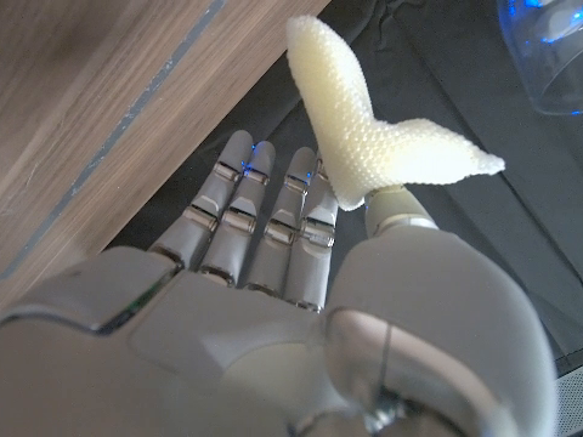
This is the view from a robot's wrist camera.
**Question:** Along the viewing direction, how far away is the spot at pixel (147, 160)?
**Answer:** About 41.6 centimeters from the camera.

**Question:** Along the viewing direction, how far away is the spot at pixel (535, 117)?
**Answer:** About 49.6 centimeters from the camera.

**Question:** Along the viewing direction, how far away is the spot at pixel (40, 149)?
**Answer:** About 22.9 centimeters from the camera.

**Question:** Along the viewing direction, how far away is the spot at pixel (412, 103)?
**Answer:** About 50.5 centimeters from the camera.

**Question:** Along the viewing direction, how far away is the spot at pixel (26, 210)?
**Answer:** About 27.8 centimeters from the camera.

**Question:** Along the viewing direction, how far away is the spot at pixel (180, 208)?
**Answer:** About 59.5 centimeters from the camera.

